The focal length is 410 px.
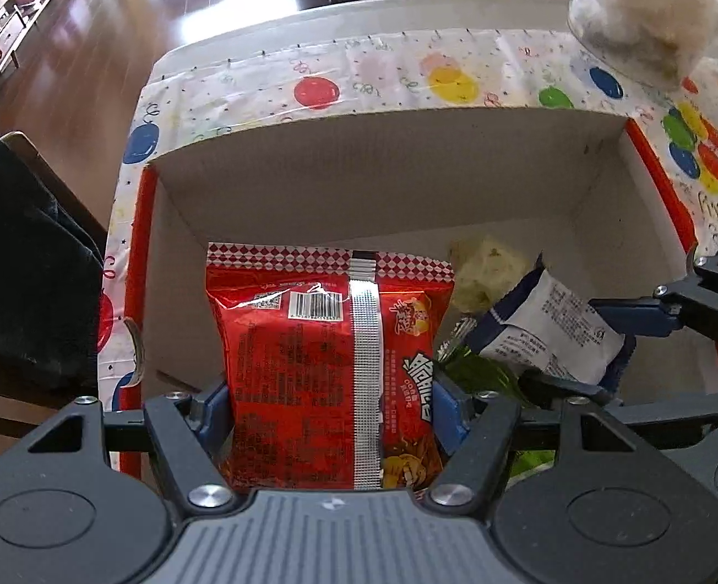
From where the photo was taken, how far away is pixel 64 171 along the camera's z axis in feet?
4.413

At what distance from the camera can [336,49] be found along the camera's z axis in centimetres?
37.7

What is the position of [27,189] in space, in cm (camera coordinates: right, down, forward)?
(-41.8, -12.7, 38.6)

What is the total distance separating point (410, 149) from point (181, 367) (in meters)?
0.167

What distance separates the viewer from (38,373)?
38.6 centimetres

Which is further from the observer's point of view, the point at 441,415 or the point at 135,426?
the point at 441,415

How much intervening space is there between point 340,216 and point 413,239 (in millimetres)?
55

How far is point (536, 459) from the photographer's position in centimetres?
19.4

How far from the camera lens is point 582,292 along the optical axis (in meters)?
0.263

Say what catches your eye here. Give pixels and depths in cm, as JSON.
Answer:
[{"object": "open cardboard box", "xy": [391, 167], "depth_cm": 22.4}, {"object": "red snack packet", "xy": [331, 366], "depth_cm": 13.3}, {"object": "balloon-print cloth", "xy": [391, 74], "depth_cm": 35.6}]

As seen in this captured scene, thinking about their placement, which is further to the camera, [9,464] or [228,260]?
[228,260]

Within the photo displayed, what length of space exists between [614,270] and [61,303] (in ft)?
1.952

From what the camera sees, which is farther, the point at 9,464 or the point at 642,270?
the point at 642,270

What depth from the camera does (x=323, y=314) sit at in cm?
14.1

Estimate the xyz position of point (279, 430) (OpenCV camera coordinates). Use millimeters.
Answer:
(-24, 44, 123)

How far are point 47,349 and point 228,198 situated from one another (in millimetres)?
384

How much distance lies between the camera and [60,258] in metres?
0.443

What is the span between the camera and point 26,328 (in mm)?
378
